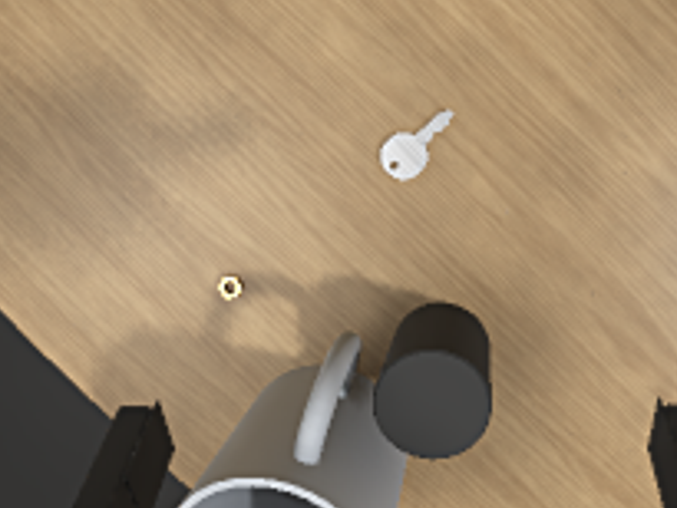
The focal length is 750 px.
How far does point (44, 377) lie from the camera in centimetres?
109.2

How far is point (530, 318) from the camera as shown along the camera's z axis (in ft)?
1.097

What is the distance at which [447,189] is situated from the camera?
0.330m

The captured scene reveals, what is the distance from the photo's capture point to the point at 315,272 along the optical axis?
1.145 ft

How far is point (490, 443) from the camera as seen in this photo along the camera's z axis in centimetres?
35.0

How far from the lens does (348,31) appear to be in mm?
325

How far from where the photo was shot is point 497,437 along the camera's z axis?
34.9cm
